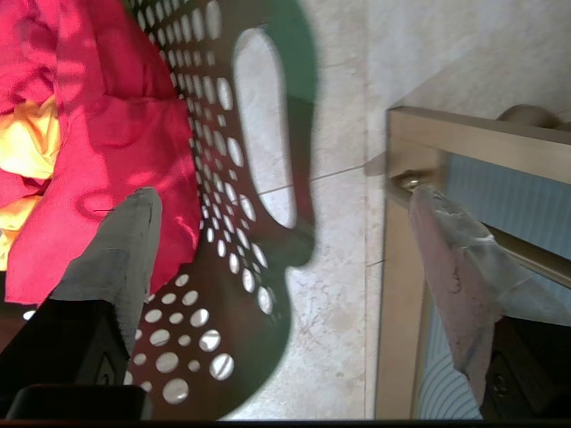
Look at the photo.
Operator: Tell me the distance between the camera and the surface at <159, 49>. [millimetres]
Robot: ~334 mm
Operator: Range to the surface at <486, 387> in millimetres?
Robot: ~84 mm
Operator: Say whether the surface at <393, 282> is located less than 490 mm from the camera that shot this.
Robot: no
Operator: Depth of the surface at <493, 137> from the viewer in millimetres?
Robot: ~497 mm
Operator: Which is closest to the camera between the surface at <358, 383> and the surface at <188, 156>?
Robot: the surface at <188, 156>
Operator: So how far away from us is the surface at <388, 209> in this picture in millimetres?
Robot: ~736 mm
